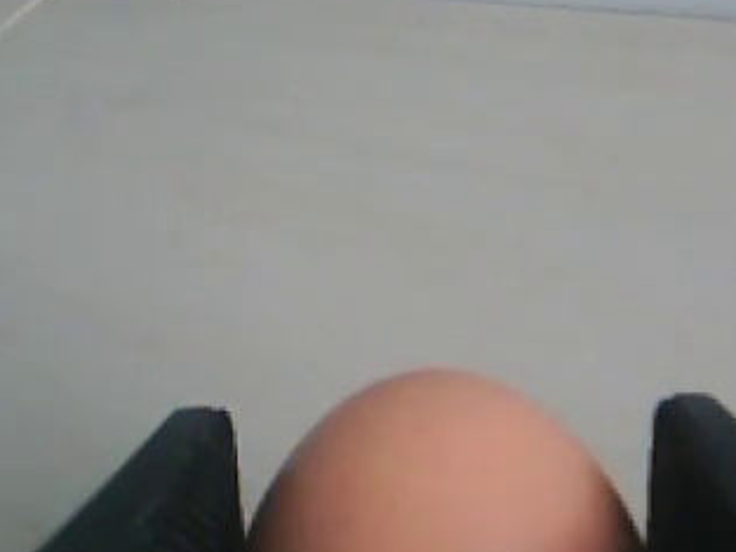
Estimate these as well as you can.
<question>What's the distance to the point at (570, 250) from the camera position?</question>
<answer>369 millimetres.</answer>
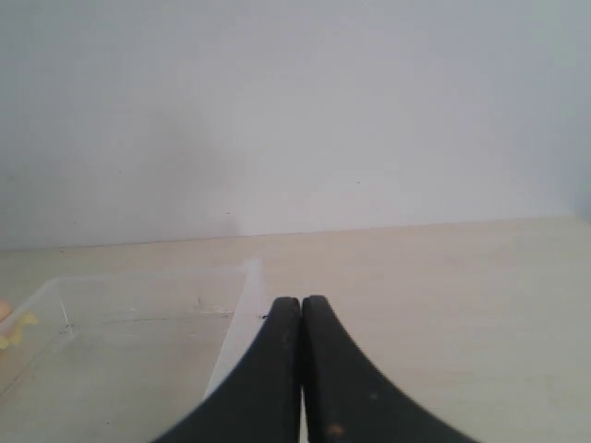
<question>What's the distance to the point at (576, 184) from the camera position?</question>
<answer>689 millimetres.</answer>
